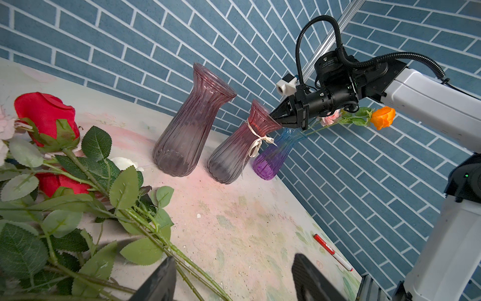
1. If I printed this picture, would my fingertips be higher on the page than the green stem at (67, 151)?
no
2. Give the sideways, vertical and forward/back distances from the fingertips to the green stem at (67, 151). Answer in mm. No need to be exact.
205 to the left; 8 up; 136 forward
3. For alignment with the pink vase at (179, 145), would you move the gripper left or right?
left
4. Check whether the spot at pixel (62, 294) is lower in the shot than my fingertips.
yes
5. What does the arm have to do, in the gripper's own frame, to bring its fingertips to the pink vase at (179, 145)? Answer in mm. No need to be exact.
110 to the left; 37 down; 269 forward
